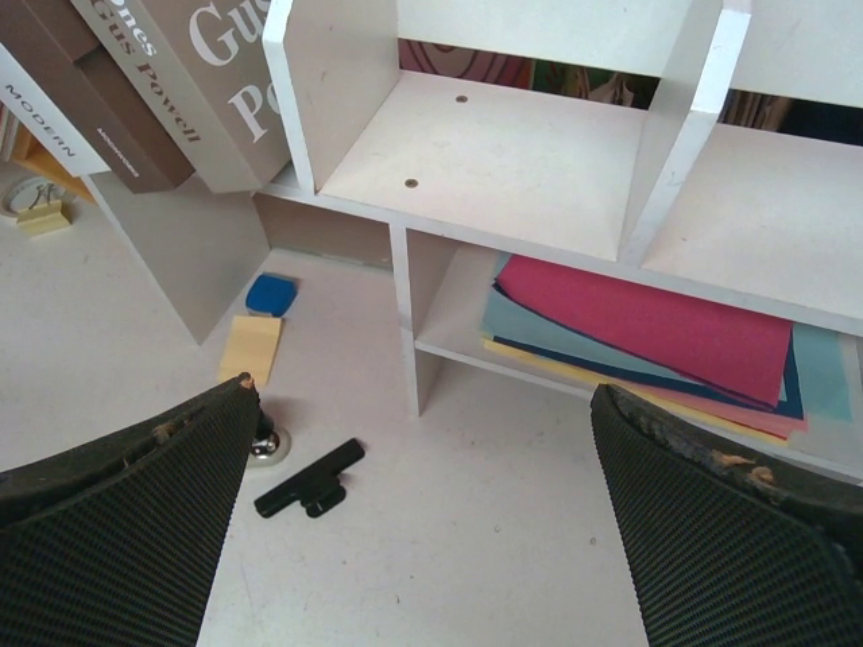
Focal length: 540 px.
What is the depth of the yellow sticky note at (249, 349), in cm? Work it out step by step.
Real size ≈ 5.1 cm
Opposite edges: (227, 345), (274, 355)
Apparent size = √((274 − 227)² + (355 − 345)²) = 48 px
Distance = focal length × real size ÷ apparent size = 540 × 5.1 ÷ 48 = 57.4 cm
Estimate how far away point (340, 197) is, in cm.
30.9
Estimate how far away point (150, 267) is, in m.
0.46
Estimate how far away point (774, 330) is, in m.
0.38
